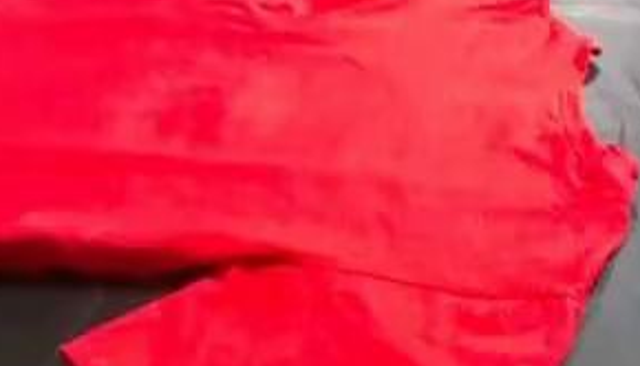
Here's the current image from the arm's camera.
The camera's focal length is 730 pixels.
- farther target (pixel <177, 270>, pixel <484, 1>): pixel <484, 1>
- camera-to-pixel <530, 73> distance (centimetres): 47.3
- more remote of pixel <305, 177> and pixel <98, 71>: pixel <98, 71>
